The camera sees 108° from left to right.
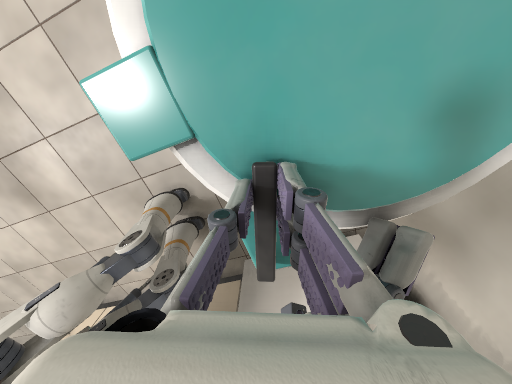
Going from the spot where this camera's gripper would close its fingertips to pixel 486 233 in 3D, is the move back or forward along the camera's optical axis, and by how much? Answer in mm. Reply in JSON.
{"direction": "forward", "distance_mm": 247}

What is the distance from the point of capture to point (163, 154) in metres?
0.825

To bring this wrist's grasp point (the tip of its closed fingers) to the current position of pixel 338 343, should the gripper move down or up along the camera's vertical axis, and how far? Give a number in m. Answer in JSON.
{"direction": "down", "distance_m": 0.021}

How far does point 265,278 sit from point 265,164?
111 millimetres

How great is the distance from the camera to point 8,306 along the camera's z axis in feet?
4.615

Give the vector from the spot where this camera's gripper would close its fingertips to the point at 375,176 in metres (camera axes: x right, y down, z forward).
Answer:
(0.086, -0.018, 0.014)

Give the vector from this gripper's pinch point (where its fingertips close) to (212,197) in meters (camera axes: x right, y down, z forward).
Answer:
(-0.218, 0.021, 0.778)

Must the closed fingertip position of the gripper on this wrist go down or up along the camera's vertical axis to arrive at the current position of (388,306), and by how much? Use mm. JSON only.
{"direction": "down", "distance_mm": 18}

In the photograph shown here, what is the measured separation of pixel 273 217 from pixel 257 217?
0.041 ft

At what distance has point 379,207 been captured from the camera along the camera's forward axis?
0.561 feet

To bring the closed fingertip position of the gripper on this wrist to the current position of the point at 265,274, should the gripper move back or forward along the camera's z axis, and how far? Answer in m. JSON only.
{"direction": "forward", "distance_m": 0.044}

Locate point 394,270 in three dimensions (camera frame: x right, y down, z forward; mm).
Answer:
(101, 57, 136)

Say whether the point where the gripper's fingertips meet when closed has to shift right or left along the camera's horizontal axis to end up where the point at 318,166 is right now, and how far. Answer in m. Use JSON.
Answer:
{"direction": "right", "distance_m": 0.041}

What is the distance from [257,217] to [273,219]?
0.042ft

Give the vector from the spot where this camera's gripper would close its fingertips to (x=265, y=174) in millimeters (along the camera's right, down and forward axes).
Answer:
(0, -18, 0)

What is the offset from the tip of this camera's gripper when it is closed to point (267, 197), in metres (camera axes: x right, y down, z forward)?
(0.002, -0.002, 0.008)

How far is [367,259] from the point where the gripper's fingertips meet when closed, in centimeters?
10.6

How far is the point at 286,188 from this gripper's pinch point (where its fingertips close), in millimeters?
36

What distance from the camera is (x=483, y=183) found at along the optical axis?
354mm

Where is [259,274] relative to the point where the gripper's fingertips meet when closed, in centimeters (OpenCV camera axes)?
(-0.3, 7.1, 4.4)
